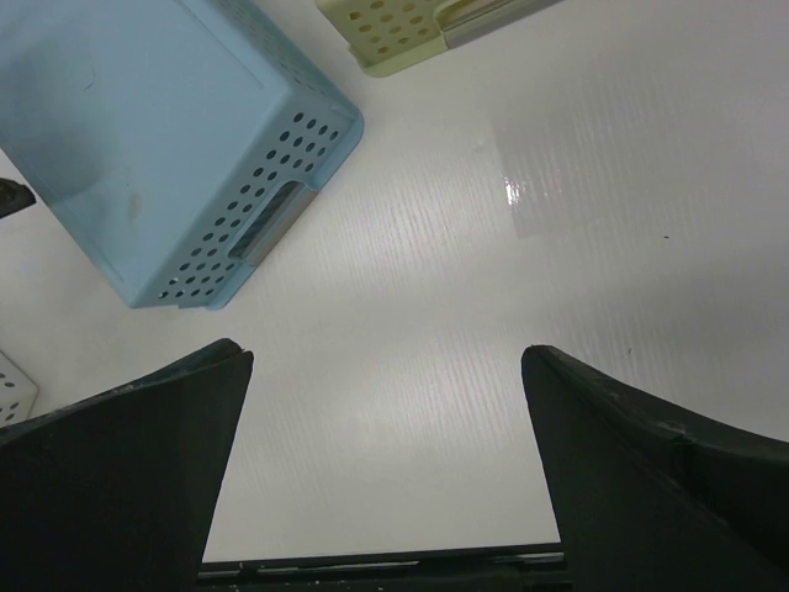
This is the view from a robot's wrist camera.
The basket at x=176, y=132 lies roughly 24 centimeters from the fingertips.
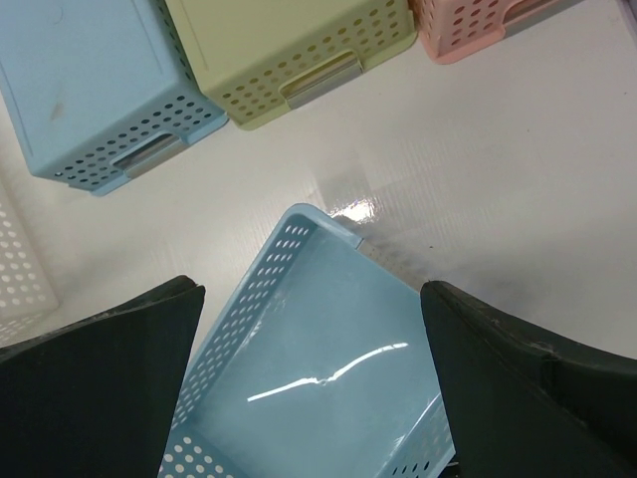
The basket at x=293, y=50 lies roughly 25 centimeters from the fingertips.
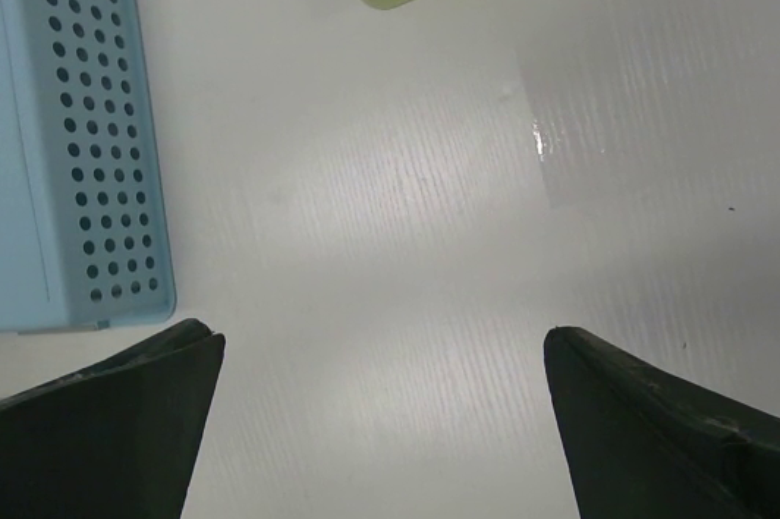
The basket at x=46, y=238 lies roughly 27 centimeters from the fingertips.
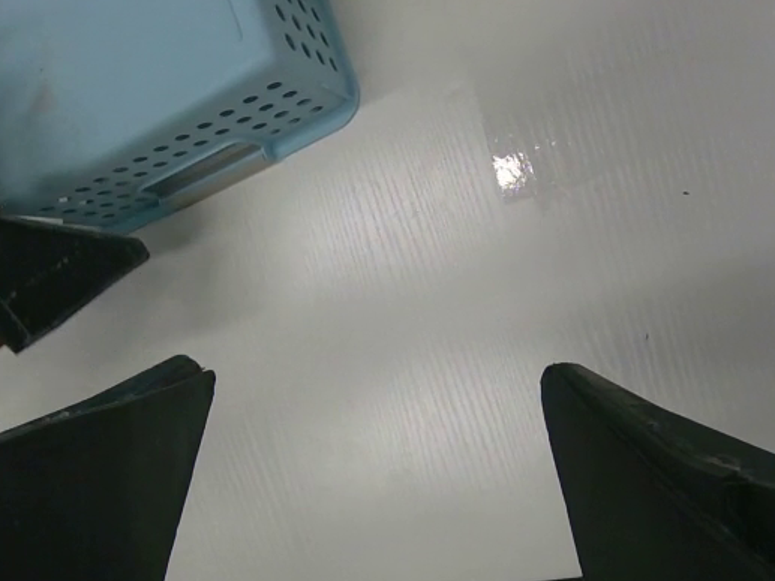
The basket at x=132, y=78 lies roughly 22 centimeters from the fingertips.
